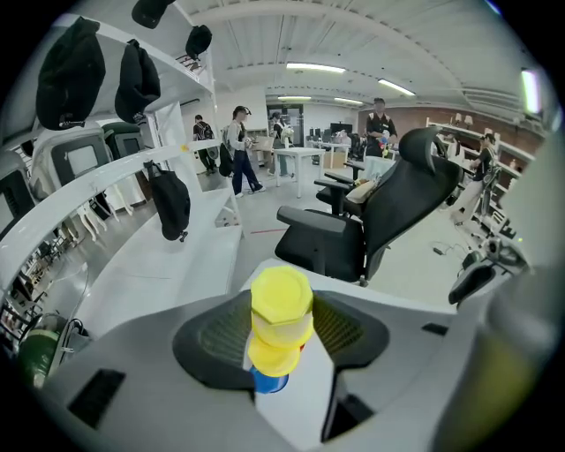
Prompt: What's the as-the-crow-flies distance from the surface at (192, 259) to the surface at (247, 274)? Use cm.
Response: 65.7 centimeters

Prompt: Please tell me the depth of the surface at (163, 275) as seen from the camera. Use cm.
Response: 37.6 centimeters

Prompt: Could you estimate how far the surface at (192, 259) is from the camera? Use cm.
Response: 49.9 centimeters

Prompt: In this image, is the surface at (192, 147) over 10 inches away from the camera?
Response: yes

